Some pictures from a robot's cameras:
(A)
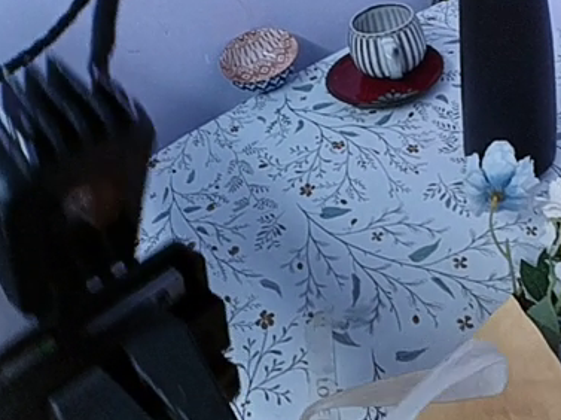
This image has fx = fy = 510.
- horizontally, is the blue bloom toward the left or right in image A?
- Right.
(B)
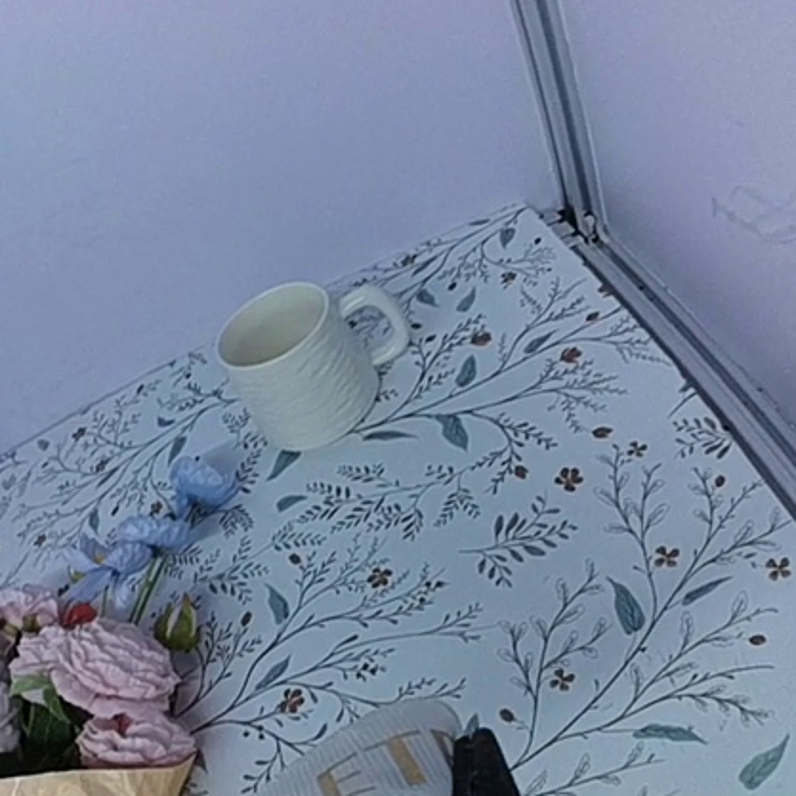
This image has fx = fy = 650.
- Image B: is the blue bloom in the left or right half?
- Left.
